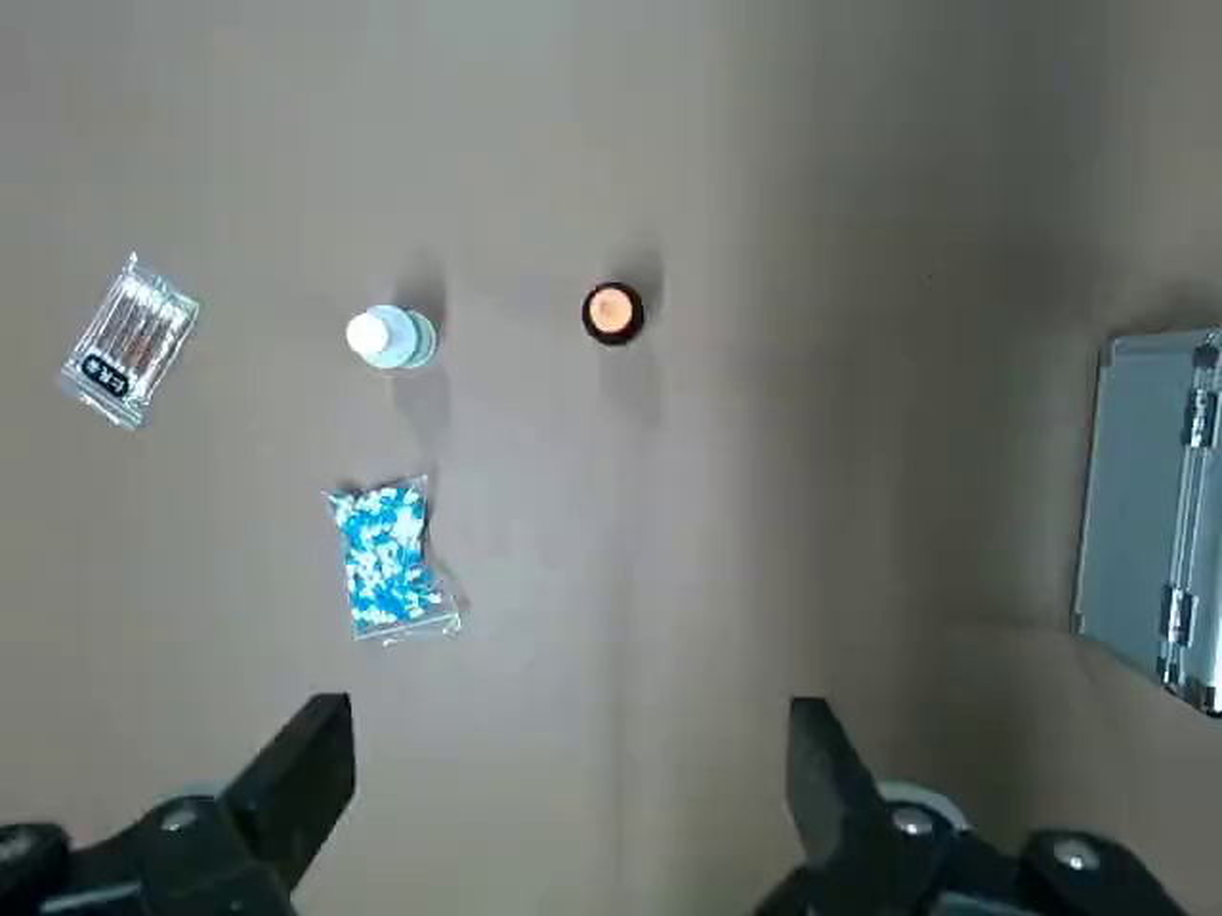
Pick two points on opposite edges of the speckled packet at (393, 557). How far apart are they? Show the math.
True size ≈ 13.3 cm
Opposite edges: (379, 486), (409, 636)
Apparent size = √((409 − 379)² + (636 − 486)²) = 153 px
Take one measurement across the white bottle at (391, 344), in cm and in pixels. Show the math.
True size ≈ 4.4 cm
Opposite edges: (391, 306), (391, 367)
Apparent size = 367 − 306 = 61 px
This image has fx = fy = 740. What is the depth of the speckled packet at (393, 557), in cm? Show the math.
Depth = focal length × true size ÷ apparent size = 740 × 13.3 ÷ 153 = 64.3 cm
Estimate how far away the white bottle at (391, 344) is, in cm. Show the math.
Depth = focal length × true size ÷ apparent size = 740 × 4.4 ÷ 61 = 53.4 cm
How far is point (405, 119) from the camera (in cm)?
59.0
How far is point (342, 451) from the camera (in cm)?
62.6
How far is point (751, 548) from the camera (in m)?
0.62
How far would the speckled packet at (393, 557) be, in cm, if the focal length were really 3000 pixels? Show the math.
Depth = focal length × true size ÷ apparent size = 3000 × 13.3 ÷ 153 = 260.8 cm
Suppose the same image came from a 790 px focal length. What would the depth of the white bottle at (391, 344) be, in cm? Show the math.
Depth = focal length × true size ÷ apparent size = 790 × 4.4 ÷ 61 = 57.0 cm
